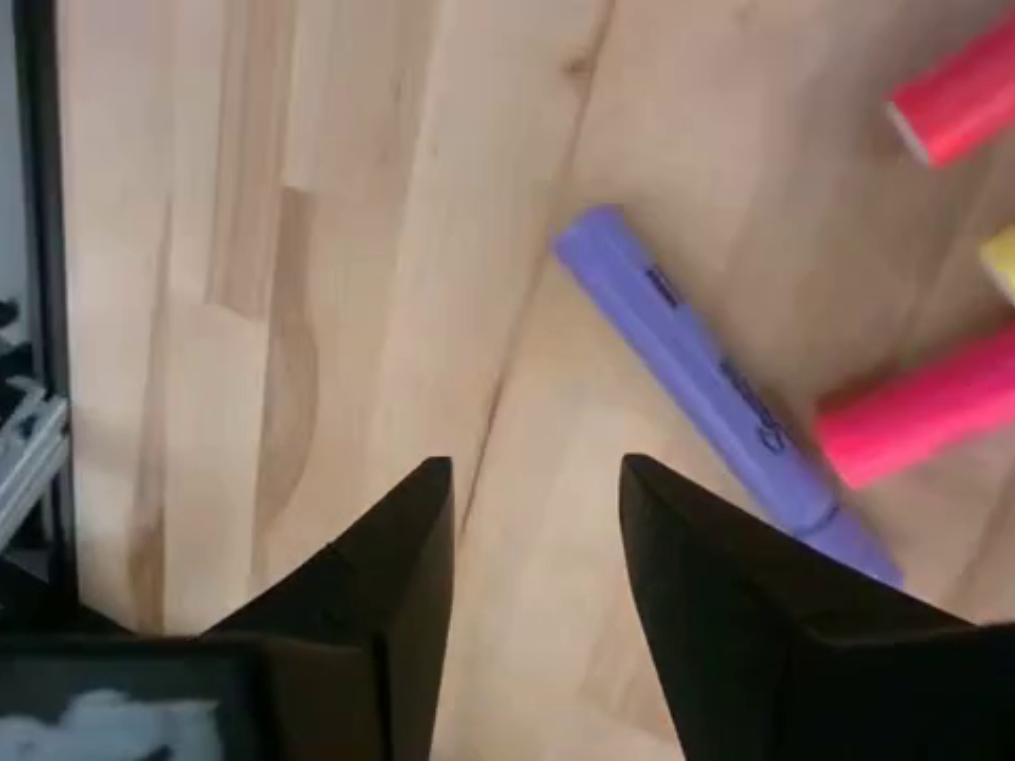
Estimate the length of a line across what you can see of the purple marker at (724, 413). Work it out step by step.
True span ≈ 1.7 cm
Opposite edges: (700, 433), (753, 391)
Span in the image = √((753 − 700)² + (433 − 391)²) = 68 px
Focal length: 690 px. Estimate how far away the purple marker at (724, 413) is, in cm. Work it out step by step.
Distance from the camera = focal length × true span / span in the image = 690 × 1.7 / 68 = 17.2 cm
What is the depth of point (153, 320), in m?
0.263
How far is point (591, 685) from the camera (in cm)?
24.3
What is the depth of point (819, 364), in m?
0.176
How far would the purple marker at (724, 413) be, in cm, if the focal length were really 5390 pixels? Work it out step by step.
Distance from the camera = focal length × true span / span in the image = 5390 × 1.7 / 68 = 134.8 cm
